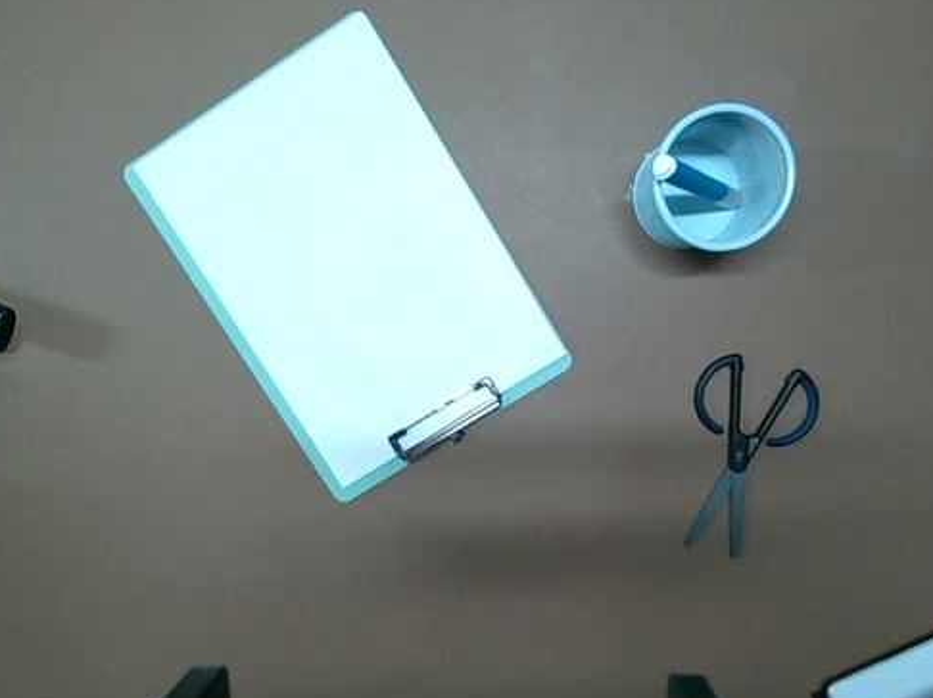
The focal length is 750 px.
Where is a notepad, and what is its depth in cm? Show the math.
Pixel: (313, 206)
Endpoints: (240, 89), (464, 429)
Size in pixels = sqrt((464 - 240)^2 + (429 - 89)^2) = 407 px
True size ≈ 30.7 cm
Distance from the camera = focal length * true size / size in pixels = 750 * 30.7 / 407 = 56.6 cm
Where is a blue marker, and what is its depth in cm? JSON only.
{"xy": [672, 169], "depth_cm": 44.8}
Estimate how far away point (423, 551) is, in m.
0.61
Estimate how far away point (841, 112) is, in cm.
54.8
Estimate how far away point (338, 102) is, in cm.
55.4
